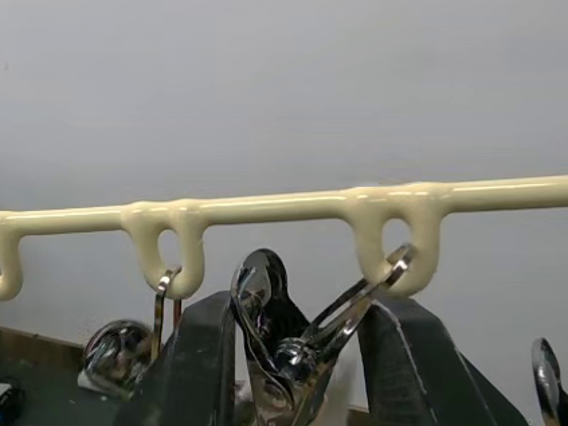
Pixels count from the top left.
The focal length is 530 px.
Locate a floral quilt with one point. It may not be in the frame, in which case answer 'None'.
None
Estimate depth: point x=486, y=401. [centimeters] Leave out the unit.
6.9
